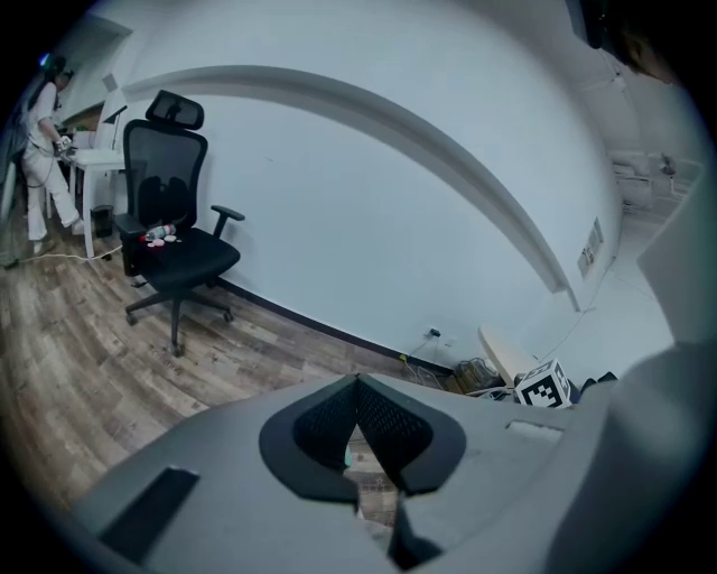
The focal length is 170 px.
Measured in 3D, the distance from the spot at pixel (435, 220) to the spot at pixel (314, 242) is 758 mm.
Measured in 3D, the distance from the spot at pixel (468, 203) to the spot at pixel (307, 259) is 1093 mm.
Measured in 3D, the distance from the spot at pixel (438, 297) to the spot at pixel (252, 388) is 1306 mm.
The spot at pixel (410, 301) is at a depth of 1196 mm.
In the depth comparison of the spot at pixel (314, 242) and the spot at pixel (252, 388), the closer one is the spot at pixel (252, 388).
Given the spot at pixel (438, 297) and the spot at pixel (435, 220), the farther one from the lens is the spot at pixel (438, 297).
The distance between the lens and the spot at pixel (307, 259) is 1058 mm.
